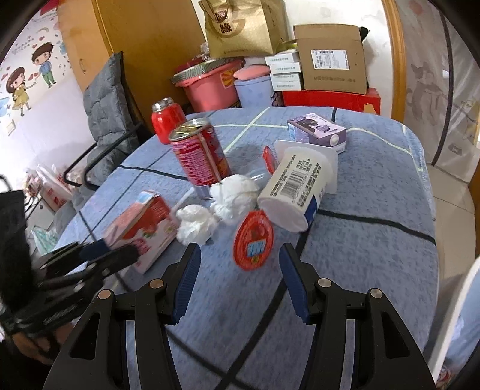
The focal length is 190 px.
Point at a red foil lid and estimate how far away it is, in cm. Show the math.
Pixel: (253, 239)
Opposite edges: (244, 270), (263, 212)
Apparent size = sqrt((263 - 244)**2 + (270 - 212)**2) = 61 px
Real size ~ 4.6 cm
Depth = focal length * real size / apparent size = 190 * 4.6 / 61 = 14.3 cm
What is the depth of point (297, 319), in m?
0.106
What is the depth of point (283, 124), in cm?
30.6
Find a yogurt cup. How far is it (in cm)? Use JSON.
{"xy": [295, 187], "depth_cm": 13.1}
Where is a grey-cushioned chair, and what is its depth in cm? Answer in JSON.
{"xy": [104, 114], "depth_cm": 47.2}
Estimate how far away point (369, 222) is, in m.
0.135
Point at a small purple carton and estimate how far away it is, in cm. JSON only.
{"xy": [318, 130], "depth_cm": 19.9}
